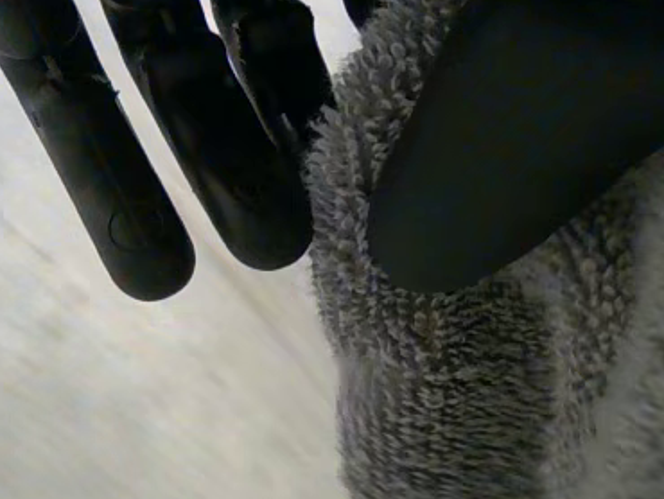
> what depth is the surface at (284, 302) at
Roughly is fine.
Roughly 67 cm.
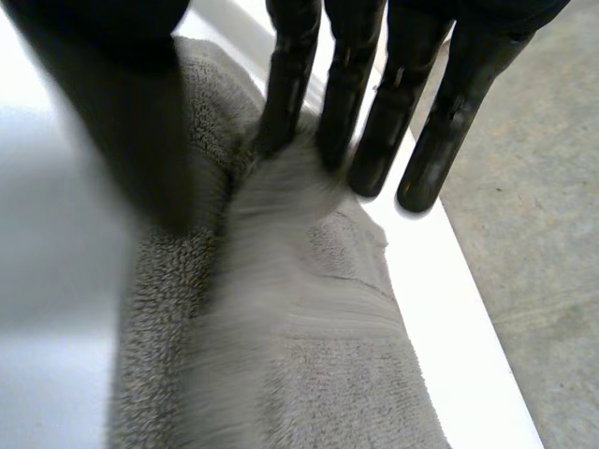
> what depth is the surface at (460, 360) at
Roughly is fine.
Roughly 46 cm.
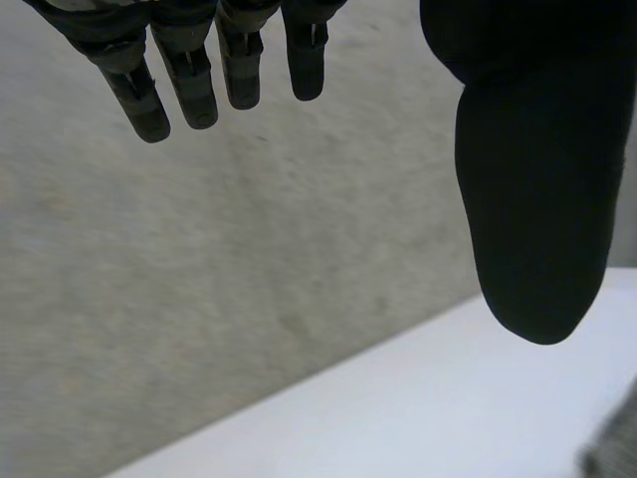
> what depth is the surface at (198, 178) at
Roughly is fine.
Roughly 63 cm.
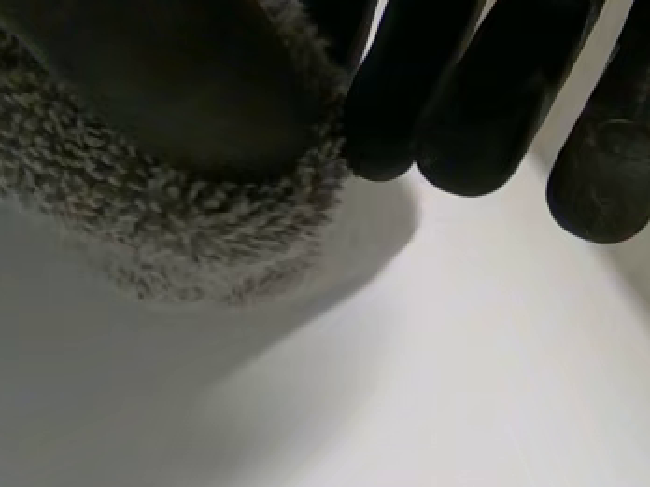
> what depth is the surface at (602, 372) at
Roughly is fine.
Roughly 53 cm.
